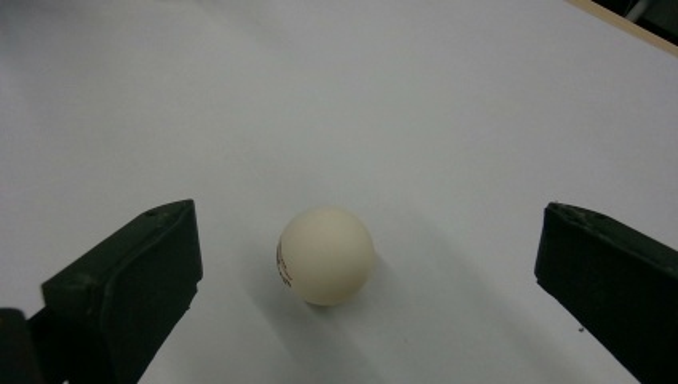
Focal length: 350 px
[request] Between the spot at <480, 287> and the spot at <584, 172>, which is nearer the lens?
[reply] spot at <480, 287>
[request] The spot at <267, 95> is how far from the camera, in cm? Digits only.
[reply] 22
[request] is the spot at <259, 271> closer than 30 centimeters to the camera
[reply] Yes.
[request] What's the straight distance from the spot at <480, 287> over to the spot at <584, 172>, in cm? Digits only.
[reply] 12
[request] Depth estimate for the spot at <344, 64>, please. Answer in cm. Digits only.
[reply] 25
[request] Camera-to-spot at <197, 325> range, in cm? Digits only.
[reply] 14
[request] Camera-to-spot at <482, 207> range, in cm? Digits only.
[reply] 19
